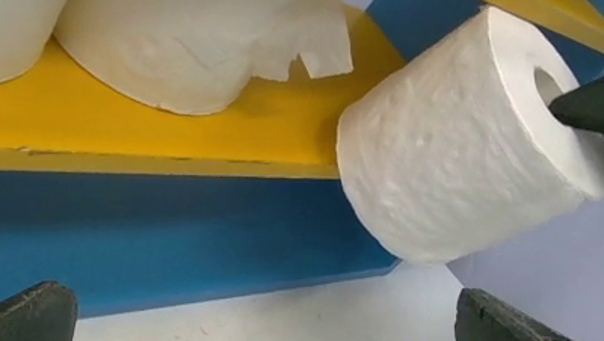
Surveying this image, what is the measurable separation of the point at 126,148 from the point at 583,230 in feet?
1.669

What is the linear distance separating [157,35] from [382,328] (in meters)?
0.344

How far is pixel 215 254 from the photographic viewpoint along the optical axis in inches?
18.74

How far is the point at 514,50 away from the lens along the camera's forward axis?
1.053ft

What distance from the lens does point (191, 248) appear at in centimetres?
46.5

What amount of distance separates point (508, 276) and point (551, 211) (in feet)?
1.322

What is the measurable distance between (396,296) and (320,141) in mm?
245

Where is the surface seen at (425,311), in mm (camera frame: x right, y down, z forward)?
(114, 131, 599)

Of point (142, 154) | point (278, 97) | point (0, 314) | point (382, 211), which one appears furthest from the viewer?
point (278, 97)

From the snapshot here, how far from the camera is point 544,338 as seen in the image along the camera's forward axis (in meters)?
0.105

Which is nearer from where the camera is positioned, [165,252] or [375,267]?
[165,252]

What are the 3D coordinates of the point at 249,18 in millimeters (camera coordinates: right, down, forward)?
(-23, -67, 299)

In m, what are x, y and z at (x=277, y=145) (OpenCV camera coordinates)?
(-0.014, -0.013, 0.362)

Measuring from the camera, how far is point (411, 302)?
0.598m

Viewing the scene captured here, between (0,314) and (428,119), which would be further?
(428,119)

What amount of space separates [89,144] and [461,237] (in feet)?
0.612

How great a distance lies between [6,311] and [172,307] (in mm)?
320

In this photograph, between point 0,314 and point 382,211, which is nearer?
point 0,314

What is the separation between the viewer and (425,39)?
56.9 cm

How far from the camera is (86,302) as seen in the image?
0.380m

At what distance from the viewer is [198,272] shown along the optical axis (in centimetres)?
45.3

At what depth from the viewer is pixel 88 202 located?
0.439 m

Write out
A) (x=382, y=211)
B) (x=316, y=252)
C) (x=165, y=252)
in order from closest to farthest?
1. (x=382, y=211)
2. (x=165, y=252)
3. (x=316, y=252)
